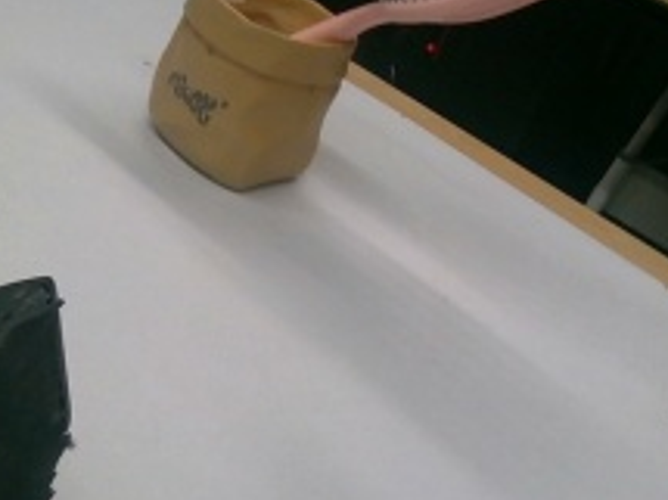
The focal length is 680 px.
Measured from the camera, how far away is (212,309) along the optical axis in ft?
0.798

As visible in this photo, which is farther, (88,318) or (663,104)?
(663,104)

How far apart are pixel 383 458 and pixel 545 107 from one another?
1.643 meters

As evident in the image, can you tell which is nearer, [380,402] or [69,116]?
[380,402]

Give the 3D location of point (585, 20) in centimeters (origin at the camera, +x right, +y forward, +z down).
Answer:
(59.6, 161.7, -54.5)

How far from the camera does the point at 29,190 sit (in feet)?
0.853

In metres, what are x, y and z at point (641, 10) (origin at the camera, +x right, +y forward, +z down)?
(0.454, 1.007, -0.353)

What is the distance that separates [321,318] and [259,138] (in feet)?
0.291

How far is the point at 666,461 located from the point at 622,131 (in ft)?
4.865

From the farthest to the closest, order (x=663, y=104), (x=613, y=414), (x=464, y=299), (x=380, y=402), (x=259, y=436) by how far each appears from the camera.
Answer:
(x=663, y=104), (x=464, y=299), (x=613, y=414), (x=380, y=402), (x=259, y=436)

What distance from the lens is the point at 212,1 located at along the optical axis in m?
0.281

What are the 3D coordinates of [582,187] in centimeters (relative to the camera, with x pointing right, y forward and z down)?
(61.7, 169.4, -15.4)

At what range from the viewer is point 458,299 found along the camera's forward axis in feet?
1.007

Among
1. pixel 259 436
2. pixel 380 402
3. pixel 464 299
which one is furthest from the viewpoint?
pixel 464 299

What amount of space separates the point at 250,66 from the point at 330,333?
11.6cm

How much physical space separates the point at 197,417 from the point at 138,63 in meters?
0.257

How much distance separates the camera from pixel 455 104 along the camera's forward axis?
6.339 ft

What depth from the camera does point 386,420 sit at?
22.8 cm

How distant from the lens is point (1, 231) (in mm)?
236

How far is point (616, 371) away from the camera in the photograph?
306mm

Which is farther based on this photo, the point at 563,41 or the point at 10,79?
the point at 563,41

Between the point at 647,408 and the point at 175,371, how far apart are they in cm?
20.2

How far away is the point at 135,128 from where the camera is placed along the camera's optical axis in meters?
0.327
